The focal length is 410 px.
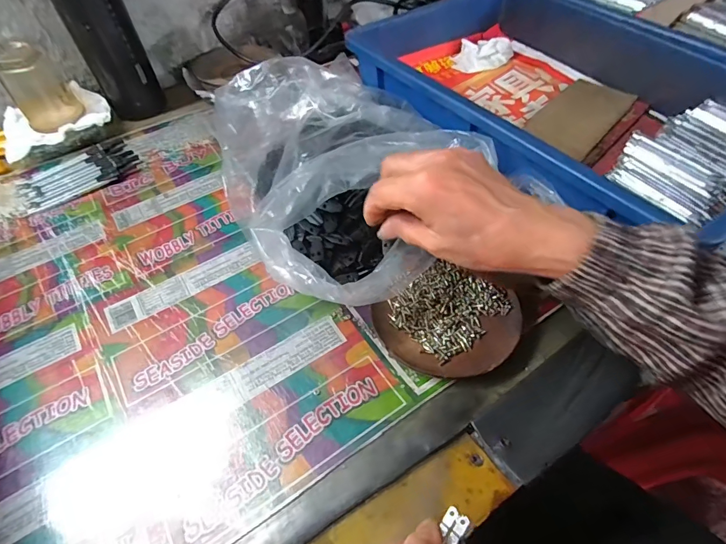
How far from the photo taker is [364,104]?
415mm

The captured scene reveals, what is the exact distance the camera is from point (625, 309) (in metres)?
0.228

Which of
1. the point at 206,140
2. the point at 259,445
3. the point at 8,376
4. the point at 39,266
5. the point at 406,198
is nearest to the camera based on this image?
the point at 406,198

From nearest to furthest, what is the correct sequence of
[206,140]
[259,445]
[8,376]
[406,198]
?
[406,198] < [259,445] < [8,376] < [206,140]

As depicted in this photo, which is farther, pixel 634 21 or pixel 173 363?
pixel 634 21

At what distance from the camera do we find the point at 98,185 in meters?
0.441

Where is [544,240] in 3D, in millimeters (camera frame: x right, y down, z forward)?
(106, -18, 239)

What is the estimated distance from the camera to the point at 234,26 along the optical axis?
56.7cm

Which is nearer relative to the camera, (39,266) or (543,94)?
(39,266)

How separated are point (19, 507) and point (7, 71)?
42.8cm

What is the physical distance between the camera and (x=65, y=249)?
15.42 inches

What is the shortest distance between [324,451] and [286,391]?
5.3 cm

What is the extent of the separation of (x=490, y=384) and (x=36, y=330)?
36.8cm

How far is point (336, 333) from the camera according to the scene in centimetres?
33.2

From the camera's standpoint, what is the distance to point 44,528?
0.255 metres

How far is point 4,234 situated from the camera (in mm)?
404

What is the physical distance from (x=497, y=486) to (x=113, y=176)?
47.0 centimetres

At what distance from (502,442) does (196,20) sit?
2.002 ft

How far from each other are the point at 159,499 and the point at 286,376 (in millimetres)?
110

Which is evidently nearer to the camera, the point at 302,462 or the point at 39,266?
the point at 302,462

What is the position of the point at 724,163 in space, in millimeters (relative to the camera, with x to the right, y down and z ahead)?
(345, -104, 390)

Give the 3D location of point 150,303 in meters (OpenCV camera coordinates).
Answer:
(-0.183, 0.028, 0.352)

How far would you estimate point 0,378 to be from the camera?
31.2 cm
